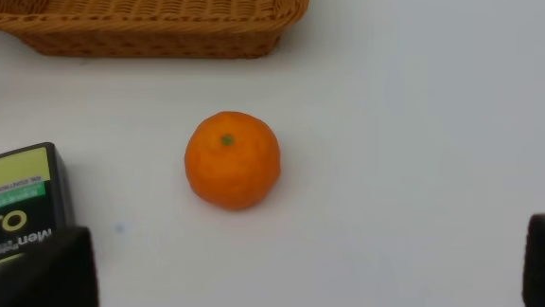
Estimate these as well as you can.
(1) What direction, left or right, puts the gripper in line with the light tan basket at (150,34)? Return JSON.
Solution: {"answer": "left"}
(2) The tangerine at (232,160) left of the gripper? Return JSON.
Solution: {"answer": true}
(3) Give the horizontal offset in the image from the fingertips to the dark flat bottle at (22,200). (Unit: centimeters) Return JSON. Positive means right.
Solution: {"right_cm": -19.1}
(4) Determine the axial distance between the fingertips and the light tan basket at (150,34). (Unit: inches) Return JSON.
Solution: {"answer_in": 15.6}
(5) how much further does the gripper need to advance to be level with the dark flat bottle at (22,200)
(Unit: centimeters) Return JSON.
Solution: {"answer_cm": 24.9}
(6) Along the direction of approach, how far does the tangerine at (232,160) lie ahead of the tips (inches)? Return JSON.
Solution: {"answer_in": 10.2}
